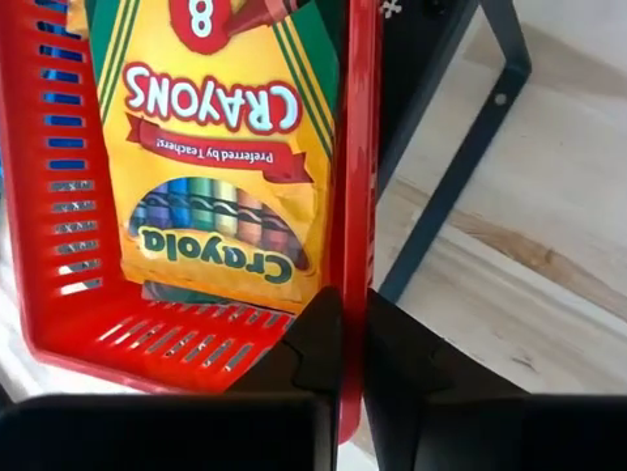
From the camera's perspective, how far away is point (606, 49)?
0.730 feet

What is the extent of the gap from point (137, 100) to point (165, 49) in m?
0.02

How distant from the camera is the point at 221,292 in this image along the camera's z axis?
147 mm

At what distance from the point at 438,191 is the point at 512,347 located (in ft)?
0.34

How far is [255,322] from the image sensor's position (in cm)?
14.4

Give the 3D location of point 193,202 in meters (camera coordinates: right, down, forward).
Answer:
(-0.039, -0.011, 0.139)

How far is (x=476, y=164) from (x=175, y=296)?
194 mm

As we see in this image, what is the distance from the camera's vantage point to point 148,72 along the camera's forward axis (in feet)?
0.44

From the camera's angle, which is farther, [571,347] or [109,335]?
[571,347]

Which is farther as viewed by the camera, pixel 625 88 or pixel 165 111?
pixel 625 88

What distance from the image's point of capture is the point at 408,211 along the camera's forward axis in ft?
0.93

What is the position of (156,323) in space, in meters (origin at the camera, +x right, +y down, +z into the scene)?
(-0.056, 0.031, 0.151)

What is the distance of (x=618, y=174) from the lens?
0.22 metres

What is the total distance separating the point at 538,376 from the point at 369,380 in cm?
20.1

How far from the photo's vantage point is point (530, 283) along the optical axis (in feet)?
0.80

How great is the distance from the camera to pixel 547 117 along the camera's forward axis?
0.24 metres

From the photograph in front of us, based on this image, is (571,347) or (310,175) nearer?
(310,175)

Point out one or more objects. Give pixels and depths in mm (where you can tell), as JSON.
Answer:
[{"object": "red mesh basket", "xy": [65, 196]}, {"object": "yellow crayon box", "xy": [214, 145], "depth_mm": 130}]
